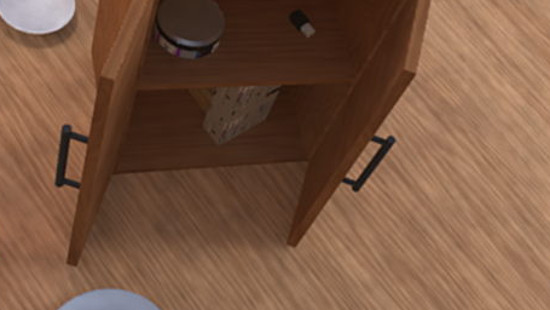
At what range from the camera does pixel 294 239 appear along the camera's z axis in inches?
49.03

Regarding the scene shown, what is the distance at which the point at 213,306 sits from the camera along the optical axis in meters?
1.192

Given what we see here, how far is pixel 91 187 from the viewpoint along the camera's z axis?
38.43 inches

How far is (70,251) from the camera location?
1.128 metres

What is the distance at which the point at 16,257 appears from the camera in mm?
1154

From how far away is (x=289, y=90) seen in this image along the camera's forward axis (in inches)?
54.74

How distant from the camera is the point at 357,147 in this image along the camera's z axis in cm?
102.9

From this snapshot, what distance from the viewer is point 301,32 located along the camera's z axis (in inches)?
46.12
